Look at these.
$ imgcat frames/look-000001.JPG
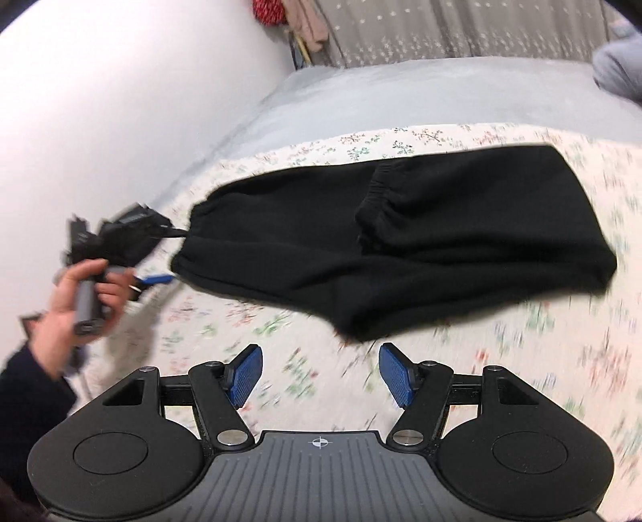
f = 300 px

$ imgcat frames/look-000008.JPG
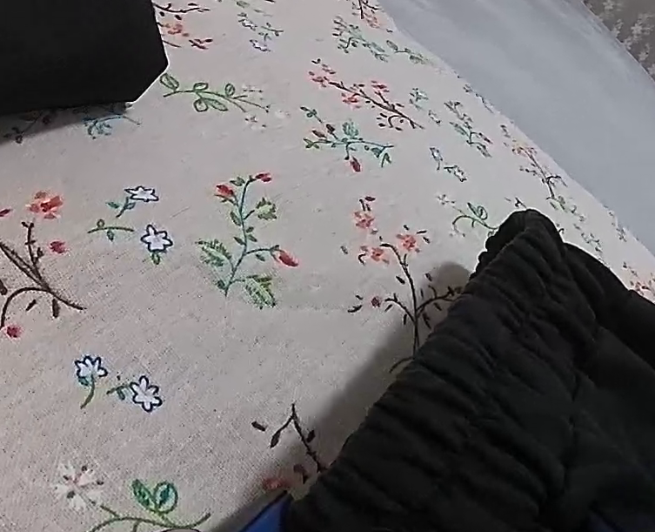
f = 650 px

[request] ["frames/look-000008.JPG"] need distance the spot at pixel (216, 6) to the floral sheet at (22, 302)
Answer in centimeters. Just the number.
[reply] 19.6
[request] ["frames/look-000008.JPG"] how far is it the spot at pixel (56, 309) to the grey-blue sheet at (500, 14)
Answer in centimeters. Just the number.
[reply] 60.5
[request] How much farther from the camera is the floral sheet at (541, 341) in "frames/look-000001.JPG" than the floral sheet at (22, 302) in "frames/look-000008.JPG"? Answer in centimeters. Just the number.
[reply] 3.8
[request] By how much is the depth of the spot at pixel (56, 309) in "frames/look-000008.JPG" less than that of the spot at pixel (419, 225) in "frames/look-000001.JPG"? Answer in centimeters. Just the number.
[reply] 14.2
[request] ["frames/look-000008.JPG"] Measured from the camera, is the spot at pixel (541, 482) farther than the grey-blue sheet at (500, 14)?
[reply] no
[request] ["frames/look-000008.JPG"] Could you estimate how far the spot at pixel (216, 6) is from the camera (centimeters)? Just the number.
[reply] 29.2
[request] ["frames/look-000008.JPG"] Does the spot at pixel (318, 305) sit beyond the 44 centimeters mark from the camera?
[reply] no
